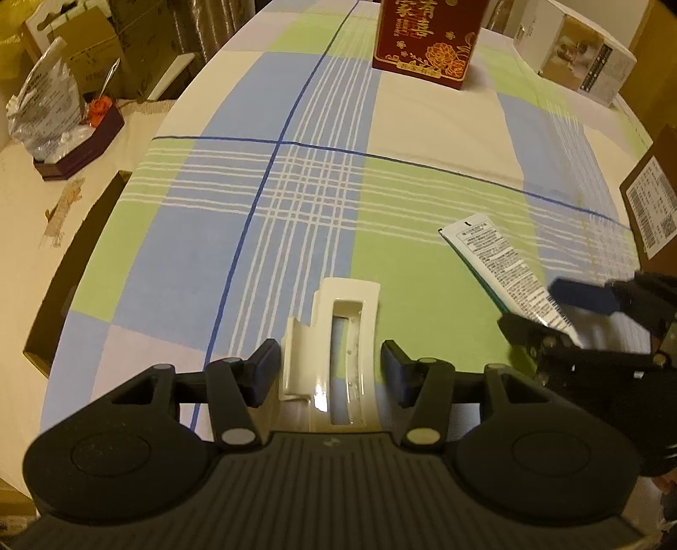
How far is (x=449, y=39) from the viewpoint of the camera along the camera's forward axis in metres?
0.251

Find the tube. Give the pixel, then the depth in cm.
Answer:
(495, 258), 19.1 cm

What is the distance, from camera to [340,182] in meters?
0.232

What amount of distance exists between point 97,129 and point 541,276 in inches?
37.36

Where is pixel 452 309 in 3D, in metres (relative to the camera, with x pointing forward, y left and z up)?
(0.190, -0.077, -0.025)

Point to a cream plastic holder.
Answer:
[334, 334]

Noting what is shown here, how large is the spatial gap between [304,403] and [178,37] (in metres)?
1.465

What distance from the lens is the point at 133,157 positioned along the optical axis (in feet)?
2.058

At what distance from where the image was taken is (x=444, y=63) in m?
0.279

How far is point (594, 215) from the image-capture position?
0.236 metres

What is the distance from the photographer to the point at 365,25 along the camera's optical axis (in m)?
0.379

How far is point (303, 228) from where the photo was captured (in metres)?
0.213

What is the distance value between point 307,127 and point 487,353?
23.0cm

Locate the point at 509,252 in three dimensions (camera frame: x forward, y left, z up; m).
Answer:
(0.194, -0.123, 0.012)

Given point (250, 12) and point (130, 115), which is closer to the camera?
point (130, 115)

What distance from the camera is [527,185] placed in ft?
0.800

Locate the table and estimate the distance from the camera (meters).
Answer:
(423, 123), 0.270 meters

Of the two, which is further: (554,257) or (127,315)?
(554,257)

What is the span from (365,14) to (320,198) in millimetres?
427

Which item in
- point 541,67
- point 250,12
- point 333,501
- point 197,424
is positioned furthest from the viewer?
point 250,12
